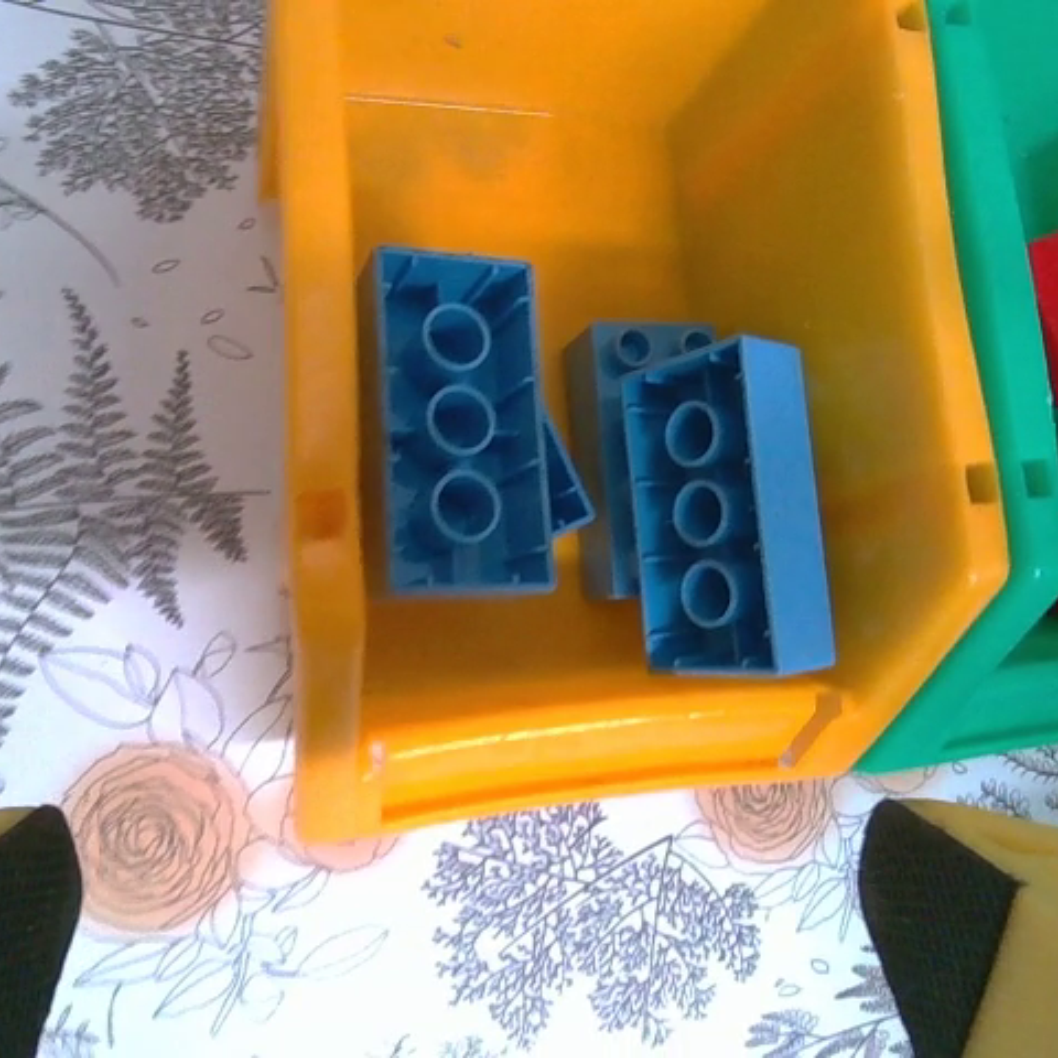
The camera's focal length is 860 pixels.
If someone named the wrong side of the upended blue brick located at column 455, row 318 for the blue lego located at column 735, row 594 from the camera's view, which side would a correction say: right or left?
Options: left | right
right
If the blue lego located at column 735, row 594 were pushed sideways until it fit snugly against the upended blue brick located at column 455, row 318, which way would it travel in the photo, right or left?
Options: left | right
left
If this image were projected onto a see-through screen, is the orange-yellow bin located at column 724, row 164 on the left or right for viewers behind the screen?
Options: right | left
left
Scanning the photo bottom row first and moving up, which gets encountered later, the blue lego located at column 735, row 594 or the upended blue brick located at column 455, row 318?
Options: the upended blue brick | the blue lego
the upended blue brick
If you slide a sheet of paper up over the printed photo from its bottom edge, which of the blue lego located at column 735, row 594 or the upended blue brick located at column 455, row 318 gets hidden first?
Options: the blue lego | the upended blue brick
the blue lego
